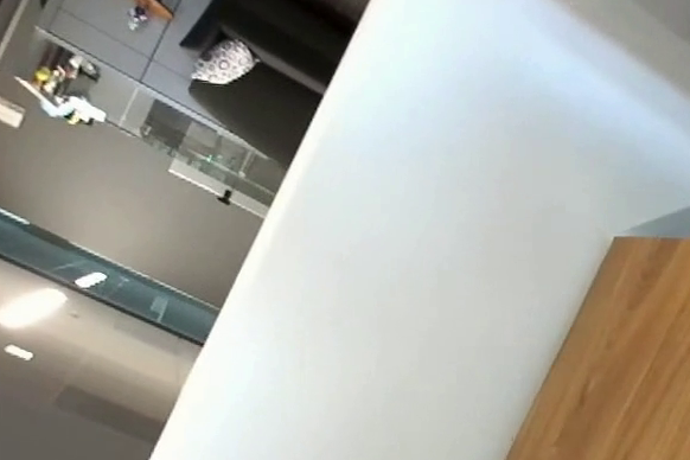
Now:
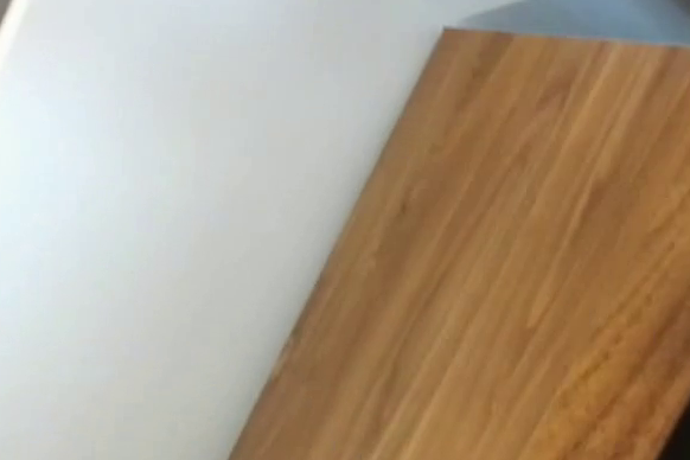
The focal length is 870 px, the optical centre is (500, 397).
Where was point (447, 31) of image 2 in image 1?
[617, 240]
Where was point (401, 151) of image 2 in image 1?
[578, 347]
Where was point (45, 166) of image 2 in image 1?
[273, 374]
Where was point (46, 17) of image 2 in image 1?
[283, 253]
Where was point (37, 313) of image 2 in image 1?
out of view
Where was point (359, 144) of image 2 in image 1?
[539, 342]
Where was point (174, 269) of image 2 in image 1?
out of view
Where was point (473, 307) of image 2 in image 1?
out of view
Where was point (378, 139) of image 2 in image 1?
[556, 337]
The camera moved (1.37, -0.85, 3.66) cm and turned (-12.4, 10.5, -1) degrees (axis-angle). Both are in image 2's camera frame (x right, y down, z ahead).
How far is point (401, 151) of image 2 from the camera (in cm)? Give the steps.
In image 1: (578, 347)
Lens distortion: small
With the camera's turn undone = (578, 347) rotated by (12.4, -10.5, 1) degrees = (420, 152)
Parallax in x = 420 - 401 = 19 px
Pixels from centre = 420 - 500 = -80 px
Depth = (focal length × move right - pixels from centre × move ahead) / parallax = (870 × 1.37 - (-80) × 3.66) / 19 = (1191.9 - (-292.8)) / 19 = 1484.7 / 19 = 78.1 cm
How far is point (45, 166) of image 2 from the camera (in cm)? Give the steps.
In image 1: (273, 374)
Lens distortion: small
With the camera's turn undone = (273, 374) rotated by (12.4, -10.5, 1) degrees = (83, 166)
Parallax in x = 83 - 45 = 38 px
Pixels from centre = 83 - 500 = -417 px
Depth = (focal length × move right - pixels from centre × move ahead) / parallax = (870 × 1.37 - (-417) × 3.66) / 38 = (1191.9 - (-1526.22)) / 38 = 2718.12 / 38 = 71.5 cm
